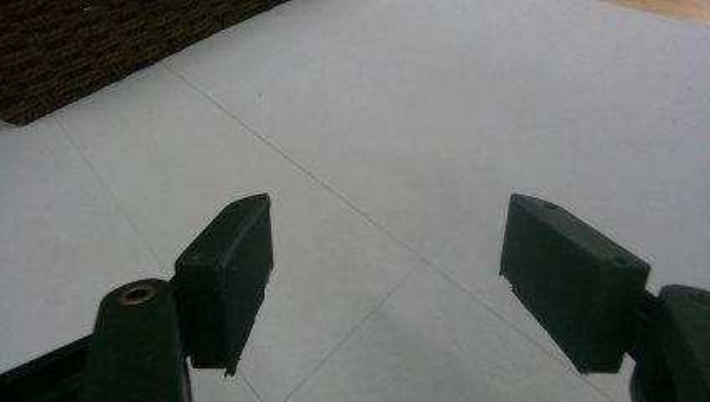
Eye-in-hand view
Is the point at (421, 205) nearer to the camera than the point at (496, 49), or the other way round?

The point at (421, 205)

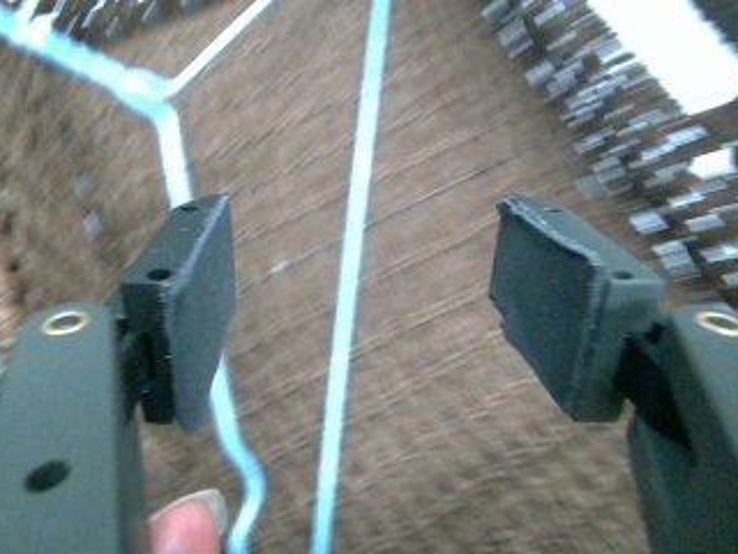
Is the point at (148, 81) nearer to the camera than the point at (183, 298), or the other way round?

The point at (183, 298)

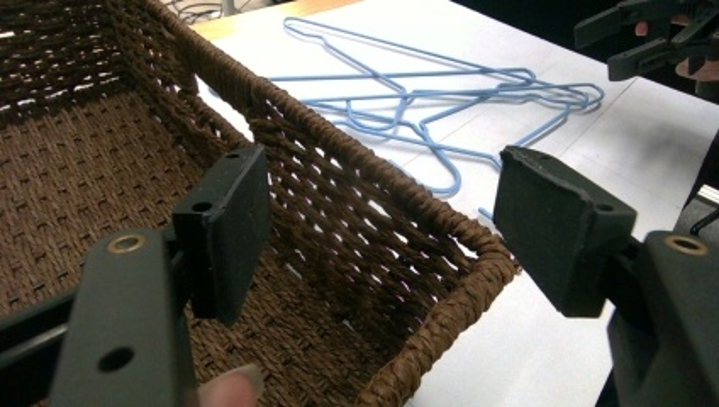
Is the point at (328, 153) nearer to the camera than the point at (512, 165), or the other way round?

The point at (512, 165)

